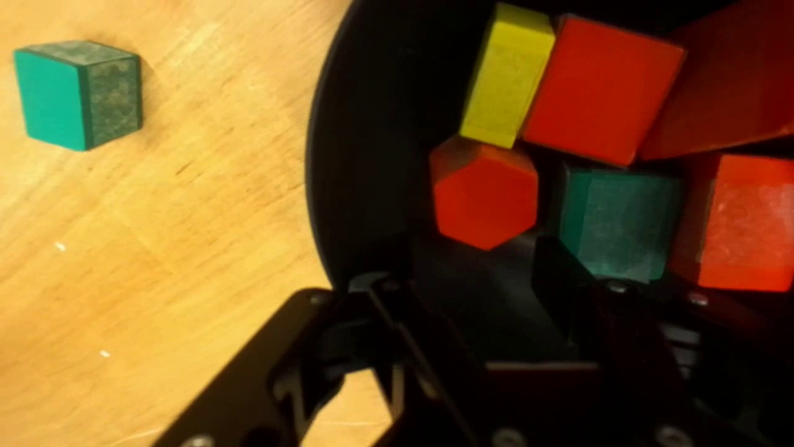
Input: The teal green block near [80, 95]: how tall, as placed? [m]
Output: 0.034 m
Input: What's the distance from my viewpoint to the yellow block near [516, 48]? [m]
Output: 0.130 m
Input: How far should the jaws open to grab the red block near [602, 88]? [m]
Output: 0.035 m
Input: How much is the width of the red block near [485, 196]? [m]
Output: 0.032 m
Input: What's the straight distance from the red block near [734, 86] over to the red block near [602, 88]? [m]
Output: 0.031 m
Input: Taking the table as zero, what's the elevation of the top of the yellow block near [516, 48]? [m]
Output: 0.039 m
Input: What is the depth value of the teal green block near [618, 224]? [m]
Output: 0.149 m
